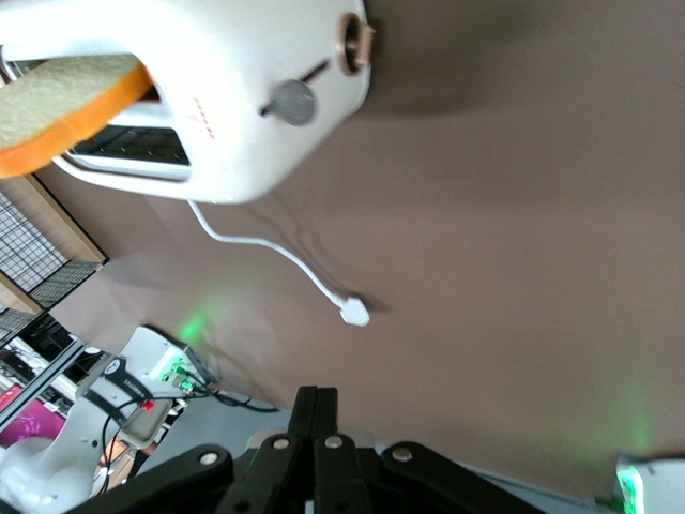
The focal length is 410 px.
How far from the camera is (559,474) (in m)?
0.628

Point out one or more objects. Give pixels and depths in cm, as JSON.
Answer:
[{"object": "brownish knob", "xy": [356, 43], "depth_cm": 27.6}, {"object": "toaster", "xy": [230, 96], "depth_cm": 20.5}, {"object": "grey button", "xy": [294, 102], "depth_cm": 20.6}]

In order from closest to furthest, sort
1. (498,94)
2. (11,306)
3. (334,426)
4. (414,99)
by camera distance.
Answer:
1. (334,426)
2. (498,94)
3. (414,99)
4. (11,306)

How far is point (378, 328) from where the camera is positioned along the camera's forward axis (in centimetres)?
57.3

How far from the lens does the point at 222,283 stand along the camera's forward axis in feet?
2.255

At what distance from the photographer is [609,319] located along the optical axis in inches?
15.40

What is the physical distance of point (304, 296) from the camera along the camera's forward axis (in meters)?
0.600

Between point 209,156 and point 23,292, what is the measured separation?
77.0 cm

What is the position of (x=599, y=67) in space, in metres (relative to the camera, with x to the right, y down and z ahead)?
(0.163, -0.123, 0.263)

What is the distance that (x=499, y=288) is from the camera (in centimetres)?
42.6

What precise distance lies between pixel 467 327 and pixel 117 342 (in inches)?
45.19

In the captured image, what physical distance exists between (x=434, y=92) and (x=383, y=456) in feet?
0.940

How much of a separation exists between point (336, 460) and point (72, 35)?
254 mm

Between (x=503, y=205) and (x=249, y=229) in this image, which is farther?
(x=249, y=229)

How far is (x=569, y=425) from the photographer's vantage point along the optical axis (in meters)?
0.531

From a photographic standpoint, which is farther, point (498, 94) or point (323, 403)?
point (498, 94)

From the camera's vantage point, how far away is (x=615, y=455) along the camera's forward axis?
0.530 m

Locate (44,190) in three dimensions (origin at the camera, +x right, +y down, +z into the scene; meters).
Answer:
(-0.546, -0.123, 0.736)
